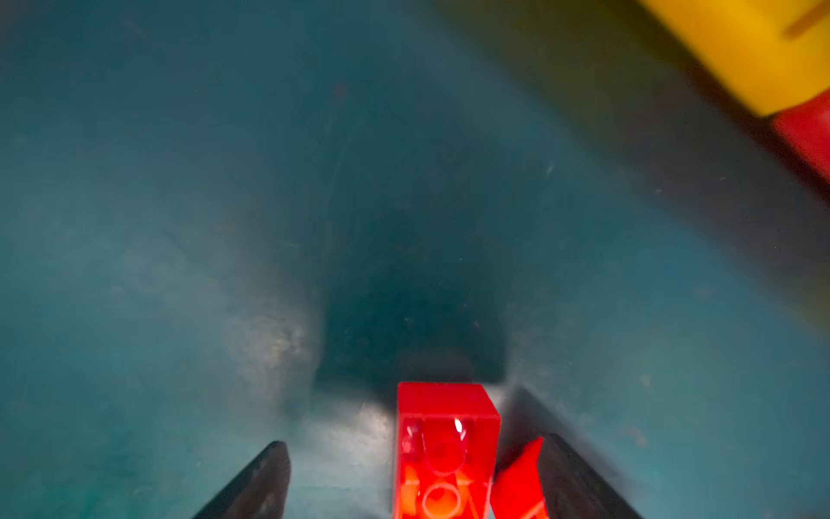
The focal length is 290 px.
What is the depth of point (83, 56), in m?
0.085
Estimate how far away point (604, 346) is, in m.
0.113
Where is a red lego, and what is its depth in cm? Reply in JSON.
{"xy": [448, 415], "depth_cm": 9.3}
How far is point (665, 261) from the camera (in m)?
0.107
